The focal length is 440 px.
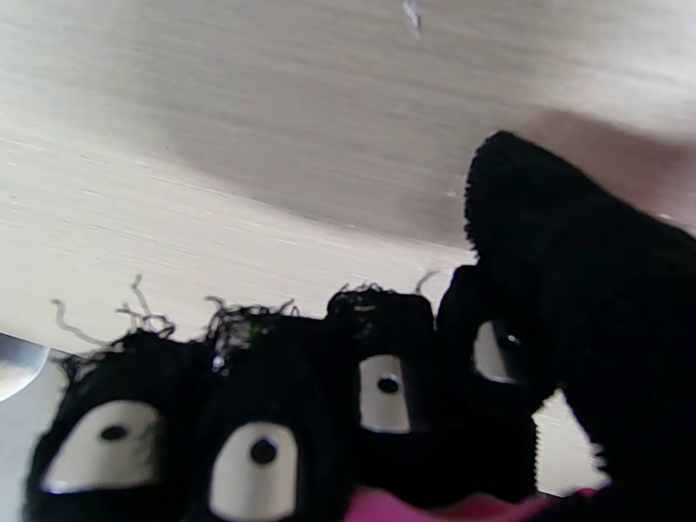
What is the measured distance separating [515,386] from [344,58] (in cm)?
7.1

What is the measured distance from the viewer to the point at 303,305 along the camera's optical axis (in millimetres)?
194

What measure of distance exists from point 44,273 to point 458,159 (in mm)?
237

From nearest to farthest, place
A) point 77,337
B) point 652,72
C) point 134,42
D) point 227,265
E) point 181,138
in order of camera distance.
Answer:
point 652,72, point 134,42, point 181,138, point 227,265, point 77,337

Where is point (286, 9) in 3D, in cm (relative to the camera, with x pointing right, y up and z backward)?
(-1.2, 4.8, -8.3)

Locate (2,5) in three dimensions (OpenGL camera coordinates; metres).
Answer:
(-0.078, 0.058, -0.099)

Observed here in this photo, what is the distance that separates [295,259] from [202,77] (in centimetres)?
7.5

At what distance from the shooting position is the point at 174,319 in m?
0.25

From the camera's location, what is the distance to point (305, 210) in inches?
5.36

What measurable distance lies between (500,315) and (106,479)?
0.07 metres

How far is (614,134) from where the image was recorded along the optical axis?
0.09 m

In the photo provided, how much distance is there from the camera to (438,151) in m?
0.10

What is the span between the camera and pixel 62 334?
34.9cm

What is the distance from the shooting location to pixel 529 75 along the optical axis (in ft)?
0.27

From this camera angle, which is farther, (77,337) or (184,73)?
(77,337)

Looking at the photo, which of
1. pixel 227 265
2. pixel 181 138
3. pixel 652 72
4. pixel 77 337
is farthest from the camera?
pixel 77 337

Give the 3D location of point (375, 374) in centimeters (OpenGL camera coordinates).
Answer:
(0.5, -2.1, -8.3)

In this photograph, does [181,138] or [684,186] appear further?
[181,138]

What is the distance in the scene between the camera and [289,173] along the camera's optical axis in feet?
0.41

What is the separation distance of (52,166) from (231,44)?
95 millimetres

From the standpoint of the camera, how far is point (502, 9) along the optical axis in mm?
74

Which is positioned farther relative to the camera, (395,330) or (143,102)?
(143,102)

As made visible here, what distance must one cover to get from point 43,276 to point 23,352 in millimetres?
233
